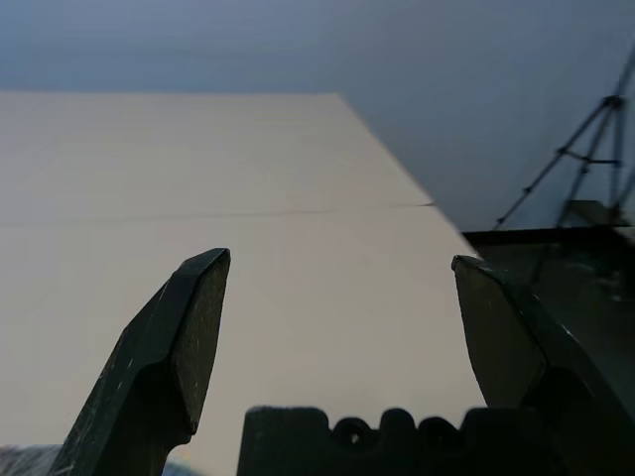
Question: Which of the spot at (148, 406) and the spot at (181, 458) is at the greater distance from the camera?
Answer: The spot at (181, 458).

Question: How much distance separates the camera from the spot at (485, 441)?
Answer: 6.1 cm.

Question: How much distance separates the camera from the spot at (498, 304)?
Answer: 9.7 cm.

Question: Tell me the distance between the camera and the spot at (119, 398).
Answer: 6.6 cm.

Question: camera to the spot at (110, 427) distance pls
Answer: 6.2 cm.

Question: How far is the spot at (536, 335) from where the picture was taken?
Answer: 8.2 cm.

